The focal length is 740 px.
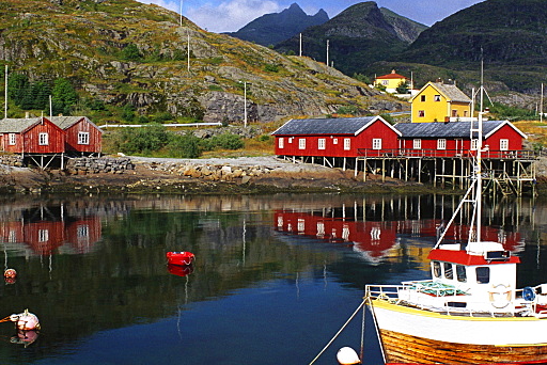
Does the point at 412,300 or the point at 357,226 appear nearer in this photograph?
the point at 412,300

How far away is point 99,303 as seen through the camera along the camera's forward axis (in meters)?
31.7

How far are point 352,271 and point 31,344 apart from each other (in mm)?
19091

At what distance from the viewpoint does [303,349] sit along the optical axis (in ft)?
84.8

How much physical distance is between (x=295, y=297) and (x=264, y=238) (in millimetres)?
17636

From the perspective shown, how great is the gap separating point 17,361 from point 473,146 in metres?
60.6

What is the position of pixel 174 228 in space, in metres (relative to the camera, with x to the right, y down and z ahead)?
(-7.39, 3.47, 54.53)

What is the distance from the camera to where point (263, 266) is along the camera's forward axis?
4117 centimetres

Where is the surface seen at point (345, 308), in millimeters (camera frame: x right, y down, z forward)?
(3025, 5372, 31565)

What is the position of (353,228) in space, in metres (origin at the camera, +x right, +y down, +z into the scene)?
(6.05, 3.57, 57.14)

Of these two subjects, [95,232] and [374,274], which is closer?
[374,274]

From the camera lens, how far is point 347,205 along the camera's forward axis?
2910 inches

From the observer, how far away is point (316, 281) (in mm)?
37294

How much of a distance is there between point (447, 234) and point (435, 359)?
35.1 metres

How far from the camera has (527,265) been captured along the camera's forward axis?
43040 millimetres

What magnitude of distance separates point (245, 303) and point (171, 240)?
57.6 ft

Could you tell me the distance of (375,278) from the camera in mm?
38134

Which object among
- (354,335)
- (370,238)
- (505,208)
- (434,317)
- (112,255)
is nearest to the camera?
(434,317)

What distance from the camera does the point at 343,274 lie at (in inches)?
1535

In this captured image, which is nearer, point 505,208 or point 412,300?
point 412,300

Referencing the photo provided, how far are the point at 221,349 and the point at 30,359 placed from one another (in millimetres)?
6486

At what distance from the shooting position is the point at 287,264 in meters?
41.9

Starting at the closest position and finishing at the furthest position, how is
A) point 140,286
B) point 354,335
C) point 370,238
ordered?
1. point 354,335
2. point 140,286
3. point 370,238
